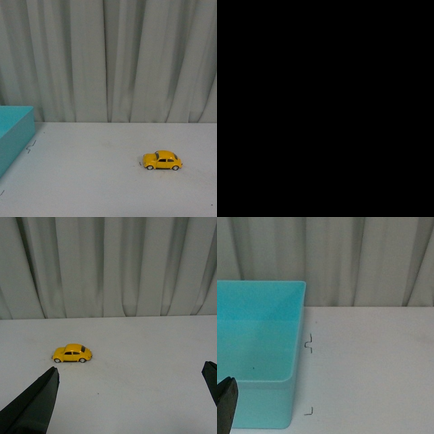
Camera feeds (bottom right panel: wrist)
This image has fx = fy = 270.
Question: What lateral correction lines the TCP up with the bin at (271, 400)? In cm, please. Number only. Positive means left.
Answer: +6.6

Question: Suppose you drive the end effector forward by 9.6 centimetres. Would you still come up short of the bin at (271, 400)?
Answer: yes

